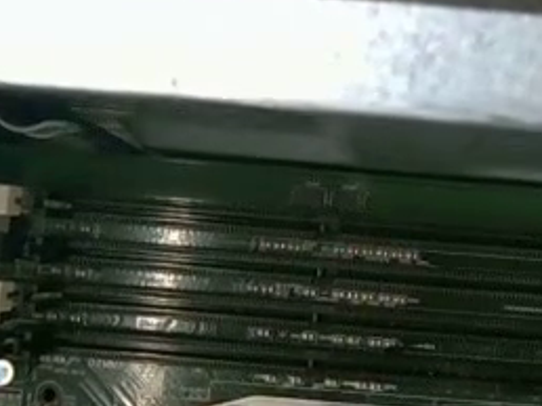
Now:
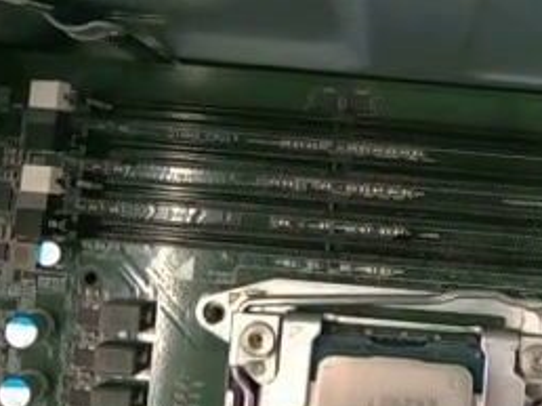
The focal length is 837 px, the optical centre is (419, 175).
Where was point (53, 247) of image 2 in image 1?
[6, 365]
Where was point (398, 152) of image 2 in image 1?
[389, 254]
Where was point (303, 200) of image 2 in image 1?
[284, 309]
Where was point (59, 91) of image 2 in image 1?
[11, 195]
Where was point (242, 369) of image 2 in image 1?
out of view
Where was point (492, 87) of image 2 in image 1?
[494, 181]
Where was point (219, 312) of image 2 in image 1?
out of view
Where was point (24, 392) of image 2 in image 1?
out of view
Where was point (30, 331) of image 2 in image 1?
out of view
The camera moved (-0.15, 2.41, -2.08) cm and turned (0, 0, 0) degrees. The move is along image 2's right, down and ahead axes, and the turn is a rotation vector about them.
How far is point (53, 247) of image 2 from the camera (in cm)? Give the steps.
Match in image 1: (6, 365)
Lens distortion: small
Corrected for the turn = (6, 365) rotated by (0, 0, 0) degrees = (6, 365)
Parallax in y = 365 - 247 = 118 px
Pixels from centre = 365 - 175 = 190 px
Depth = (focal length × move down - pixels from centre × move ahead) / parallax = (837 × 2.41 - 190 × (-2.08)) / 118 = (2017.17 - (-395.2)) / 118 = 2412.37 / 118 = 20.4 cm
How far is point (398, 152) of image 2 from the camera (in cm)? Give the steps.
Match in image 1: (389, 254)
Lens distortion: small
Corrected for the turn = (389, 254) rotated by (0, 0, 0) degrees = (389, 254)
Parallax in y = 254 - 152 = 102 px
Pixels from centre = 254 - 175 = 79 px
Depth = (focal length × move down - pixels from centre × move ahead) / parallax = (837 × 2.41 - 79 × (-2.08)) / 102 = (2017.17 - (-164.32)) / 102 = 2181.49 / 102 = 21.4 cm
